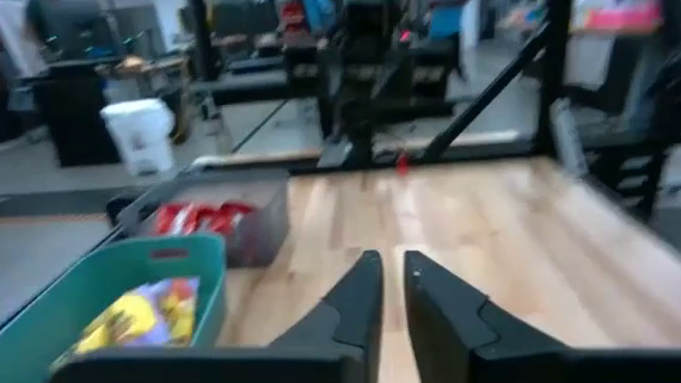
In this image, the depth of point [656, 243] is roughly 0.43 meters.
In this image, the depth of point [83, 220] is roughly 2.87 meters.
In this image, the depth of point [18, 191] is roughly 3.57 meters.
In this image, the depth of point [80, 48] is roughly 4.11 meters.
